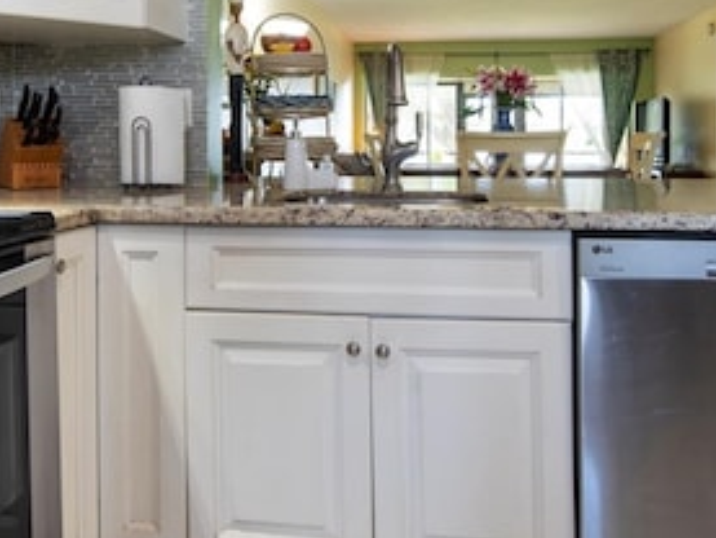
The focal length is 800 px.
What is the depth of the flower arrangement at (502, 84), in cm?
440.4
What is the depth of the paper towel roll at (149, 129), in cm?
208.4
